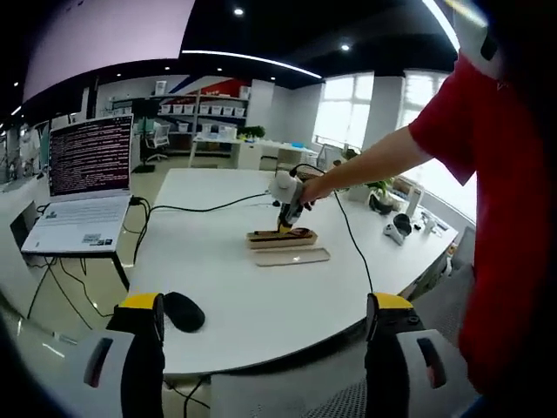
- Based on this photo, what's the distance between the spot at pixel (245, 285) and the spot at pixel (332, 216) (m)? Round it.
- In the real scene, the spot at pixel (245, 285) and the spot at pixel (332, 216) are separated by 0.58 m, point to point.
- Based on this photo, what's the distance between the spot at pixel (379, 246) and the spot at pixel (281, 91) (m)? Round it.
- In the real scene, the spot at pixel (379, 246) and the spot at pixel (281, 91) are separated by 5.42 m, point to point.
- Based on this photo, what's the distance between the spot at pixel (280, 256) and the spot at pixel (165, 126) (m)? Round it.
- In the real scene, the spot at pixel (280, 256) and the spot at pixel (165, 126) are separated by 4.04 m, point to point.
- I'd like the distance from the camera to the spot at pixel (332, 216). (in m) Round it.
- In this image, the depth of the spot at pixel (332, 216) is roughly 0.85 m.
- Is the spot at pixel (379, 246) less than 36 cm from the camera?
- no
